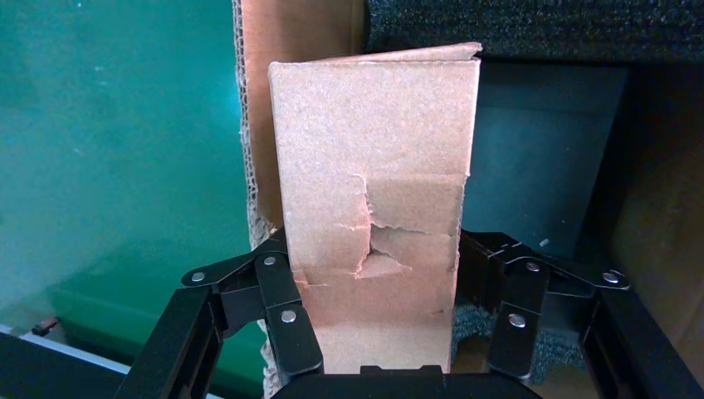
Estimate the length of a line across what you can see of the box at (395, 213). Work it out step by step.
Actual size ≈ 5.6 cm
Edge pixels: (285, 225), (462, 207)
Size in the image = √((462 - 285)² + (225 - 207)²) = 178 px
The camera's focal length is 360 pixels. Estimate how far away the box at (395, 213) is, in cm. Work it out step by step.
Depth = focal length · actual size / size in the image = 360 · 5.6 / 178 = 11.3 cm
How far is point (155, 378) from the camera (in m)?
0.078
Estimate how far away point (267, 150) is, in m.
0.174
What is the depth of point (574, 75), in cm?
31.3
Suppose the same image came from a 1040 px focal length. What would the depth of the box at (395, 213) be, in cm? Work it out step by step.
Depth = focal length · actual size / size in the image = 1040 · 5.6 / 178 = 32.7 cm
